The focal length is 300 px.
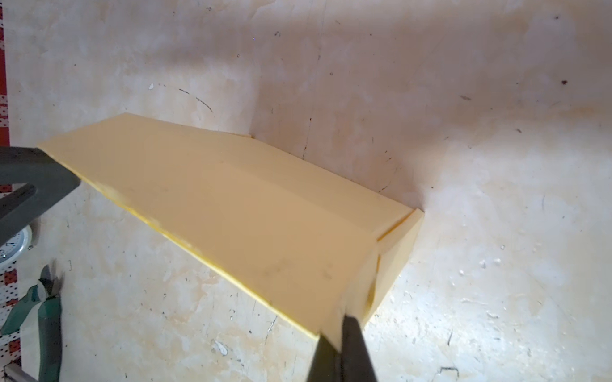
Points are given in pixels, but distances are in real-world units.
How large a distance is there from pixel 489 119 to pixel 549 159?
0.037m

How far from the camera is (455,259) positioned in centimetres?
18.5

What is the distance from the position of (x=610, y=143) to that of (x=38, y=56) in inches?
23.47

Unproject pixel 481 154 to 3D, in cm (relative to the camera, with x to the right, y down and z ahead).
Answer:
(10.6, -2.1, 17.0)

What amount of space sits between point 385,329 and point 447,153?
123mm

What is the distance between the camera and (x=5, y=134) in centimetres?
52.9

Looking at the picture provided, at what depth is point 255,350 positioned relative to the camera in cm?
28.0

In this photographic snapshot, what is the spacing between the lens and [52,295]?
43.7cm

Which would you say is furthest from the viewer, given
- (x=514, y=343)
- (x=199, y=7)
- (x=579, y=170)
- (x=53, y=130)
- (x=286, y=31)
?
(x=53, y=130)

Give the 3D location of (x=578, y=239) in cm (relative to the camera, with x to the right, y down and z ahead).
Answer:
(14.8, 2.5, 15.1)

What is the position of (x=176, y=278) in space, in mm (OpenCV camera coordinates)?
(-128, 81, 325)

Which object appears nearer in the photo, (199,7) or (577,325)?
(577,325)

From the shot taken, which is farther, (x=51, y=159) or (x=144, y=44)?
(x=144, y=44)

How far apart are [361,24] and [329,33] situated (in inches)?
0.97

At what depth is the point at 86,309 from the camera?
0.417m

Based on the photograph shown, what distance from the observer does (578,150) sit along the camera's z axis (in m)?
0.146

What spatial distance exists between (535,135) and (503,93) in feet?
0.094

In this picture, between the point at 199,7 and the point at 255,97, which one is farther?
the point at 199,7

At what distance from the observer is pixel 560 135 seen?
14.9cm

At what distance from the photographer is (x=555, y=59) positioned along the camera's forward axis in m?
0.146

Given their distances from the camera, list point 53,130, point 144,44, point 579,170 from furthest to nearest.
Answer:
point 53,130 > point 144,44 > point 579,170

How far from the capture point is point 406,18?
0.182m

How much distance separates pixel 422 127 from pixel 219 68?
7.15 inches
